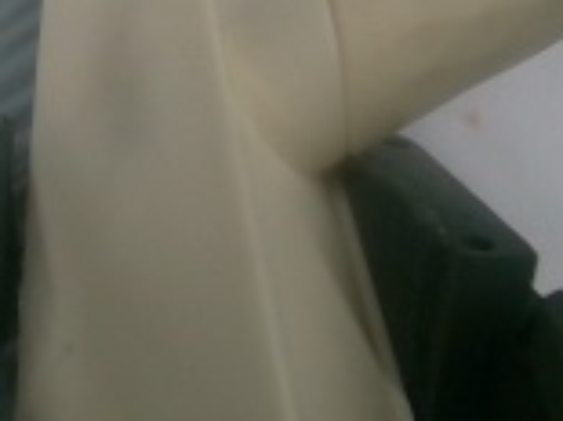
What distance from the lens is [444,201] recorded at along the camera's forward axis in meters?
0.088

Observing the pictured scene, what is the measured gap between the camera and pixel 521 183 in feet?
0.599

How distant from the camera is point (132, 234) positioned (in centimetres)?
8.2

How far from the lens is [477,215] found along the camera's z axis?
8.7 centimetres

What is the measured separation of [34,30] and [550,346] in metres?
0.122

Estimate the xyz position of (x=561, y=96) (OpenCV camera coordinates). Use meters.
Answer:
(0.060, -0.026, 0.190)

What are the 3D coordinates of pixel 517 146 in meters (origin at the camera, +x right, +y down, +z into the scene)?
(0.049, -0.014, 0.184)

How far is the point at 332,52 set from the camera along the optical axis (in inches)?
3.55

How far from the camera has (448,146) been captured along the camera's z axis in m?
0.179

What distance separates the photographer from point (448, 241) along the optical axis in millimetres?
81

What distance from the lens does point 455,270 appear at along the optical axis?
3.14 inches

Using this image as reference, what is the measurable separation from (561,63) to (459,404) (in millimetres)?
127

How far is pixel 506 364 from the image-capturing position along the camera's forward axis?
83 millimetres

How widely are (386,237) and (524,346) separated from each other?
18 mm

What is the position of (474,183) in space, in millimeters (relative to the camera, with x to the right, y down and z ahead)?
(39, -6, 179)
